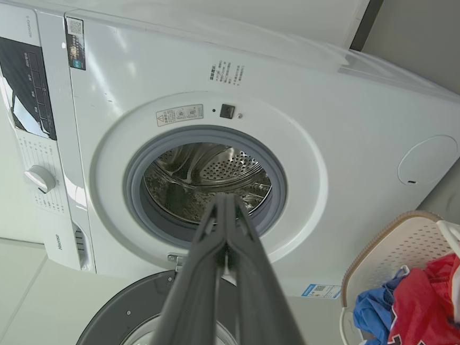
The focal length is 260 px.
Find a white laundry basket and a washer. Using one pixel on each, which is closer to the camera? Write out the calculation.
White laundry basket: at (418, 238), depth ≈ 49.0 cm
Washer: at (176, 105), depth ≈ 42.9 cm
Comparison: 42.9 < 49.0
Answer: washer
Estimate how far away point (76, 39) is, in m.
0.353
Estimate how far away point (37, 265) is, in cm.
137.1
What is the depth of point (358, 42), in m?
0.889
